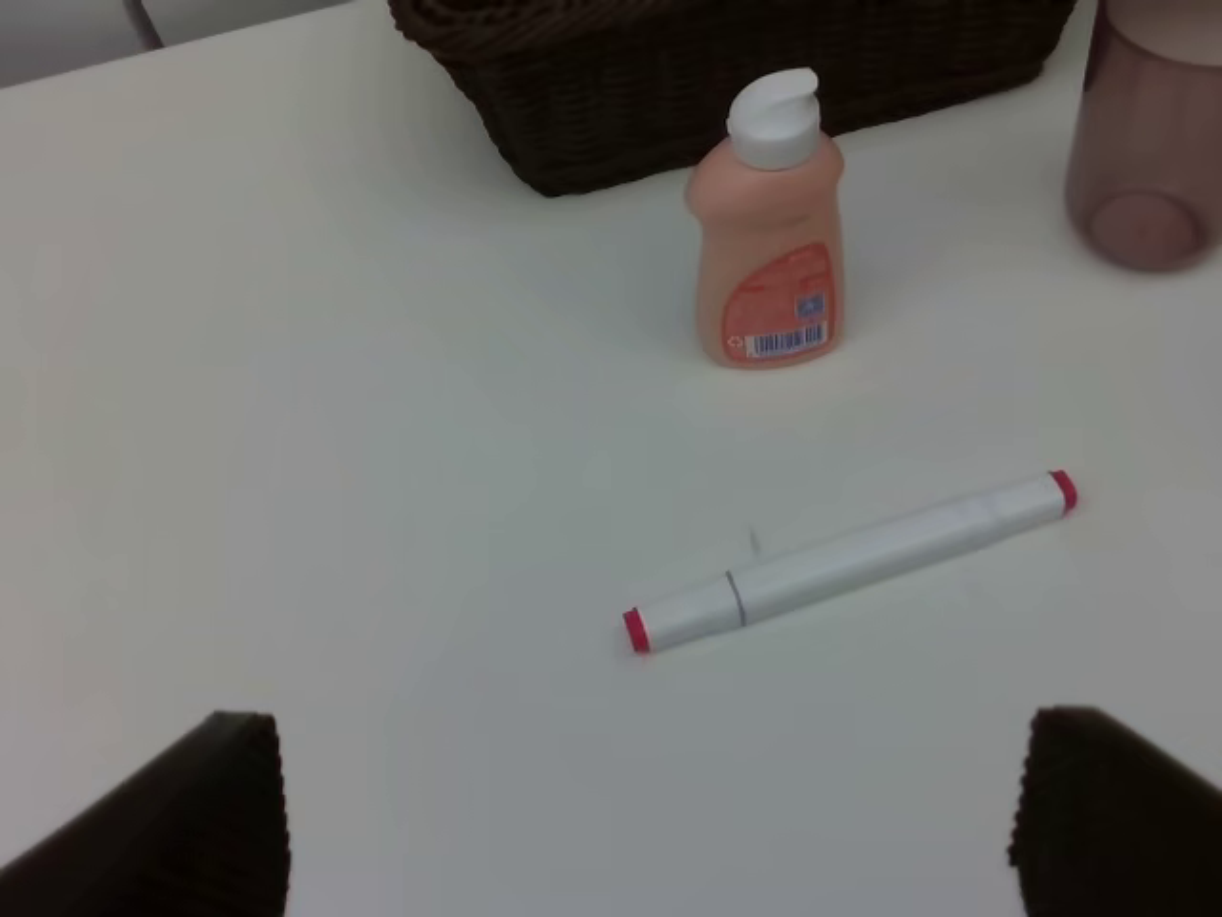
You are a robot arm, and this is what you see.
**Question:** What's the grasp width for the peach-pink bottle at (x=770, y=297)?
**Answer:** 49 mm

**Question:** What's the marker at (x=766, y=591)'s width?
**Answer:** 18 mm

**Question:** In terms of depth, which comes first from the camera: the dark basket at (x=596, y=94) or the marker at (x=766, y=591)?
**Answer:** The marker

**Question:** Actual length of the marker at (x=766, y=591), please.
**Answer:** 156 mm

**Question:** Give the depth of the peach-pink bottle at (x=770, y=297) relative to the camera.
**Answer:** 415 mm

